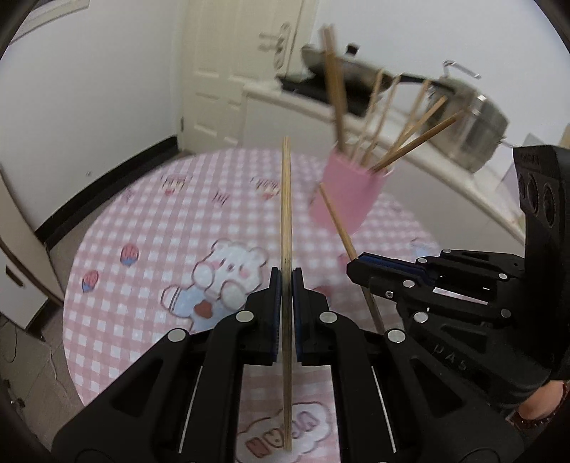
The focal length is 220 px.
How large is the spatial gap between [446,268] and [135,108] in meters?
1.68

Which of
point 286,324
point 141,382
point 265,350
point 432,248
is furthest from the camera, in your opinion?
point 432,248

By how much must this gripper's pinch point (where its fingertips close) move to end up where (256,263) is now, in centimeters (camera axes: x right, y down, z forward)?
(-3.4, 1.5, 11.7)

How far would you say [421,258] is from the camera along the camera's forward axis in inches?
5.17

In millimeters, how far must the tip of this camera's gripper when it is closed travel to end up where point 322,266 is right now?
139

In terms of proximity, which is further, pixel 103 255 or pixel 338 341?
pixel 103 255

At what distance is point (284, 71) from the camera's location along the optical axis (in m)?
0.89

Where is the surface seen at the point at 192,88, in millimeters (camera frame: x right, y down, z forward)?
(-640, -890, 1208)

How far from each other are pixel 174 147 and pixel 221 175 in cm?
158.0

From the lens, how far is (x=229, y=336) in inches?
2.62

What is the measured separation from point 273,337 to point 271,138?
58.8 centimetres

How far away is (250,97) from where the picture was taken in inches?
21.43

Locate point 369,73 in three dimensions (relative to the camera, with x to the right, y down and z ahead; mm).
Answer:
(223, -397, 472)

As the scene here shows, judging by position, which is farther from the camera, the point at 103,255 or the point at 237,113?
the point at 237,113

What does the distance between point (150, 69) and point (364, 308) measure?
1.67 m

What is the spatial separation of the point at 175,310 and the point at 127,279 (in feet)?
0.23

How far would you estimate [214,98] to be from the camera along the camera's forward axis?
118.3 centimetres

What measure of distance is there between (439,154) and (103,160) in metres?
1.77

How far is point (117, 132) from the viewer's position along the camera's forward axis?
105.2 centimetres

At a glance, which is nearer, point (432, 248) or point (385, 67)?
point (432, 248)

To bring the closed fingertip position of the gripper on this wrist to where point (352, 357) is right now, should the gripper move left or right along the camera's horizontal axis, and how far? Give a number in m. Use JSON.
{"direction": "right", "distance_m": 0.021}

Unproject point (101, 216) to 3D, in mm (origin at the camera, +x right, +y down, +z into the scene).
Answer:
(-273, -5, 238)

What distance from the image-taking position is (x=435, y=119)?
49.2cm

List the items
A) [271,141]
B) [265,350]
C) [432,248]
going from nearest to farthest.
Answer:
[265,350], [432,248], [271,141]

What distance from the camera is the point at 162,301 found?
0.19 m

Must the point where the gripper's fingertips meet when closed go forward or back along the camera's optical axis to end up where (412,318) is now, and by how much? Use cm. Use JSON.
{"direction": "back", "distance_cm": 4.9}

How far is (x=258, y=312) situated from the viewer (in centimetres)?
8.5
